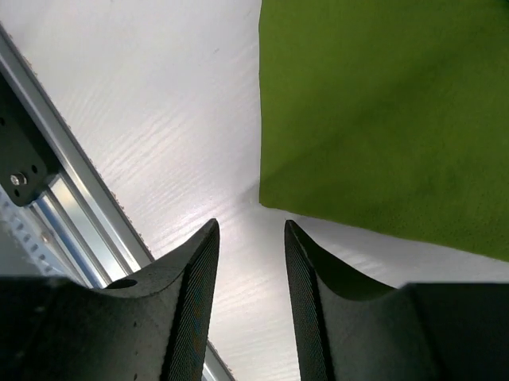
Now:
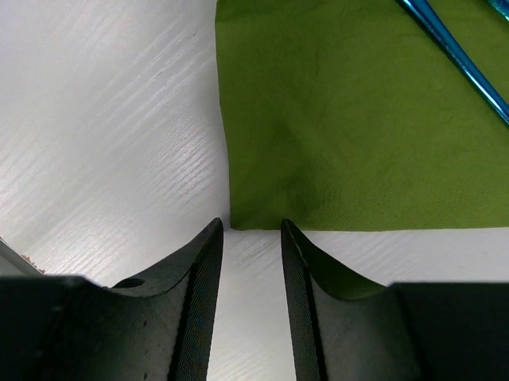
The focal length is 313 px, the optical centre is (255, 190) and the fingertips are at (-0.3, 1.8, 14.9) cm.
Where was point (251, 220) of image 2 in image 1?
[277, 200]
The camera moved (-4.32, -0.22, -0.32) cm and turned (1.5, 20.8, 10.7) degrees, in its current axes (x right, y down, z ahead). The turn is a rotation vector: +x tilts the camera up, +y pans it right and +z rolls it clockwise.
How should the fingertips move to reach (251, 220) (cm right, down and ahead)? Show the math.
Same point in image 1: (277, 200)
Lens distortion: small
Without the rotation = (277, 200) rotated by (-1.5, -20.8, -10.7) degrees = (164, 215)
Parallax in x = 164 - 251 = -87 px
Pixels from centre = 164 - 255 = -91 px
Depth = (focal length * move right - pixels from centre * move ahead) / parallax = (313 * (-4.32) - (-91) * (-0.32)) / (-87) = (-1352.16 - 29.12) / (-87) = -1381.28 / (-87) = 15.9 cm
Right of the camera = (x - centre x) * depth / focal length = (251 - 255) * 15.9 / 313 = -0.2 cm
Down from the camera = (y - centre y) * depth / focal length = (220 - 190) * 15.9 / 313 = 1.5 cm
Offset = (right, down, depth) - fingertips = (-0.2, 1.5, 15.9) - (-0.3, 1.8, 14.9) = (0.1, -0.3, 1.0) cm
Between the fingers? maybe
